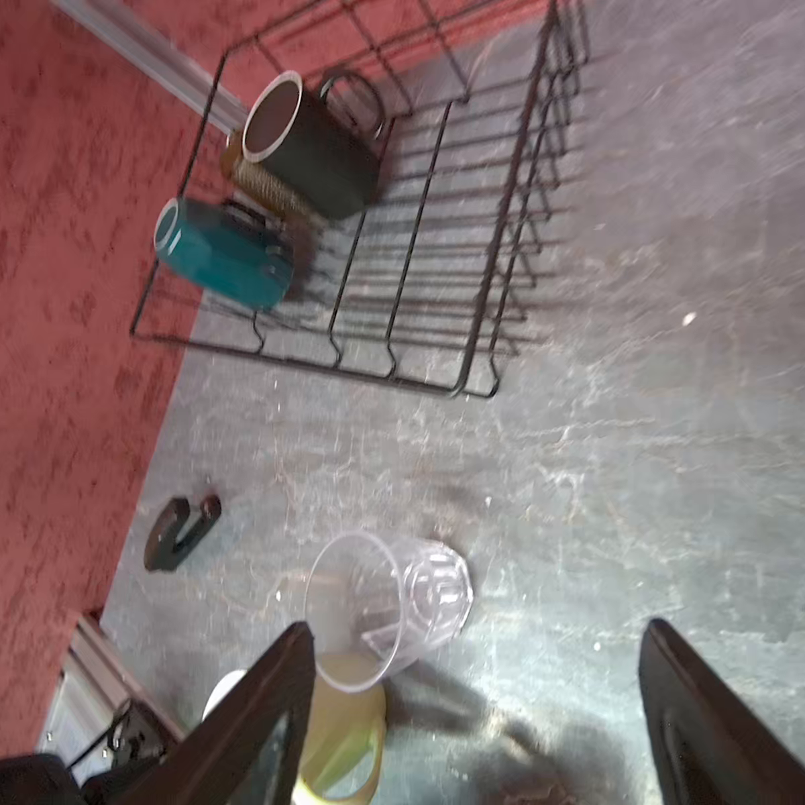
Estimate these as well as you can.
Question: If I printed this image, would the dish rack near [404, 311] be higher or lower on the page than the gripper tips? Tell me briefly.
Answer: In the image, the dish rack near [404, 311] appears higher than the gripper tips.

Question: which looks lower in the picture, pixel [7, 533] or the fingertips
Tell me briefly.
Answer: In the picture, the fingertips appear lower than pixel [7, 533].

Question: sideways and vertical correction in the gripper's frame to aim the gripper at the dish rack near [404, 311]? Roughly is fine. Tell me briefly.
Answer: Move 7cm to the left and 4cm down.

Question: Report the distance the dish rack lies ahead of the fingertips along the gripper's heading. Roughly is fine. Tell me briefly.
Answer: It's 36cm.

